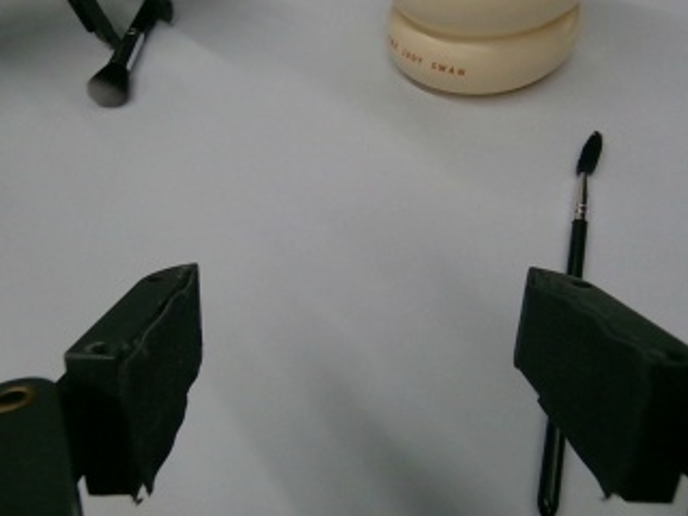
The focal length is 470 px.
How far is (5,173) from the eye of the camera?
26.4 centimetres

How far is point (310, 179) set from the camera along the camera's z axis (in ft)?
0.76

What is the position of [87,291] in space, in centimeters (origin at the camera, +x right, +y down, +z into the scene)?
(-11.8, 1.5, 20.6)

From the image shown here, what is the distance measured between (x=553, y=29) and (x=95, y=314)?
24.9 cm

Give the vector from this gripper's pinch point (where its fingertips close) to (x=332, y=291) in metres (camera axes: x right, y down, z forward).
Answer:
(-0.006, 0.007, 0.080)

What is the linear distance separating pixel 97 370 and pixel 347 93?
0.24 meters

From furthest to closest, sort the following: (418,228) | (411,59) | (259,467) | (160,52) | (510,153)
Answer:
1. (160,52)
2. (411,59)
3. (510,153)
4. (418,228)
5. (259,467)

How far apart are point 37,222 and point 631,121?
0.994 ft

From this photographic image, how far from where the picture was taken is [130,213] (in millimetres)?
232

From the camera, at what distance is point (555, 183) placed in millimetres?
213

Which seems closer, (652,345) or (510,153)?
(652,345)

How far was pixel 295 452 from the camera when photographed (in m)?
0.16

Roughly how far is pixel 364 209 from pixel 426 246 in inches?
1.36

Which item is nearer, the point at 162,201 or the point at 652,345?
the point at 652,345

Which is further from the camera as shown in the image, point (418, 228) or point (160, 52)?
point (160, 52)

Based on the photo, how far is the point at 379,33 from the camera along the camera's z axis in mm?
304

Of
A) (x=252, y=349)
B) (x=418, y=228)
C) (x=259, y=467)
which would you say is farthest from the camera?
(x=418, y=228)

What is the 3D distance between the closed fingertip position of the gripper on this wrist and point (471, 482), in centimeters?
8.1

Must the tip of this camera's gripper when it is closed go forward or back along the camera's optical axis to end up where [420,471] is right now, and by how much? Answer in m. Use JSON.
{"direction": "forward", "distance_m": 0.037}

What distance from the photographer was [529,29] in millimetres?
222

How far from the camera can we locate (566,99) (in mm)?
246

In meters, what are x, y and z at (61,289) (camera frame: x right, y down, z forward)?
(-0.132, 0.014, 0.208)

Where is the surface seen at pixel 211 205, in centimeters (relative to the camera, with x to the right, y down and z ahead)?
(-6.6, -2.6, 22.9)

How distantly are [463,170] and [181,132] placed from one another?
160 mm

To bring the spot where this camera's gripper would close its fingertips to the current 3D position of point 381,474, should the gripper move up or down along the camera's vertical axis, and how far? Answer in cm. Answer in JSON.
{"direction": "down", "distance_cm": 6.3}

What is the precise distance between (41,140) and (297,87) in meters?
0.16

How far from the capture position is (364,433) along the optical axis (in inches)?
6.22
